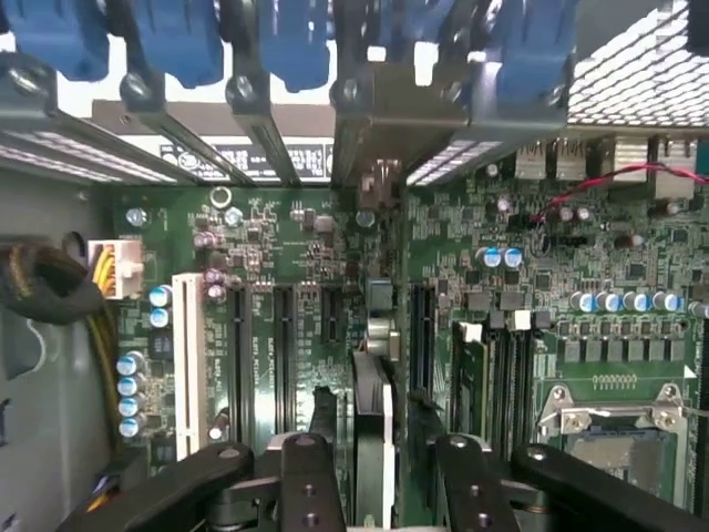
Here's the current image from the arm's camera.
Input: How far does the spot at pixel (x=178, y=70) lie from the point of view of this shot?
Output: 3.0 inches
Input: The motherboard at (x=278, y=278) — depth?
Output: 7.7 inches
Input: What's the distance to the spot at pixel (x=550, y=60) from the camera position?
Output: 3.0 inches
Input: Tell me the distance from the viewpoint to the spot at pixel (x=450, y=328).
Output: 7.9 inches
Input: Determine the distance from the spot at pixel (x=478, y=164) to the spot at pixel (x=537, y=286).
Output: 3.5 inches
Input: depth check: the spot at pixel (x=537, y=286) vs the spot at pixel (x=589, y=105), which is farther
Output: the spot at pixel (x=537, y=286)
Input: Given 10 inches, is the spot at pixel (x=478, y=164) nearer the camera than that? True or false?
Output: true
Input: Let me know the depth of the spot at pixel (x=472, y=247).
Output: 7.9 inches
